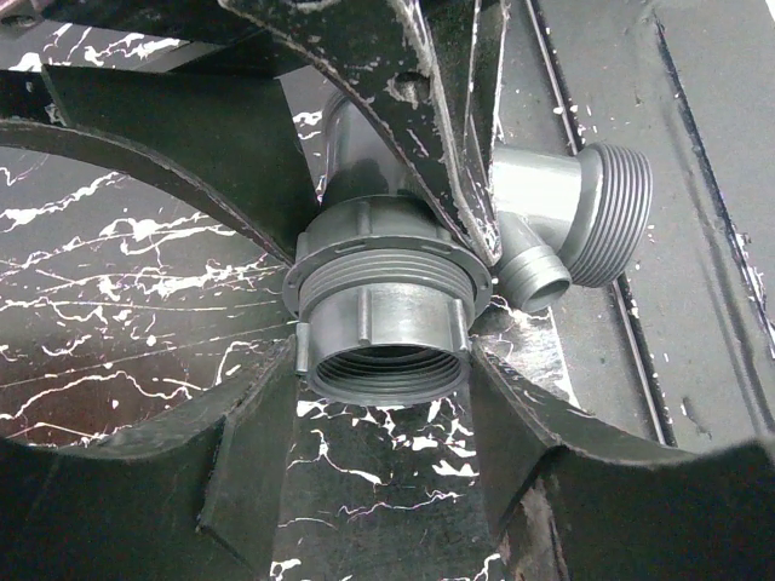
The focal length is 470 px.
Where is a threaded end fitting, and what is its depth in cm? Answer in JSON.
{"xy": [618, 184], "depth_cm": 16.8}
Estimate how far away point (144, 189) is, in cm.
33.8
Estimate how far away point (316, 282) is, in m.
0.14
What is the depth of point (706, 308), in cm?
25.4
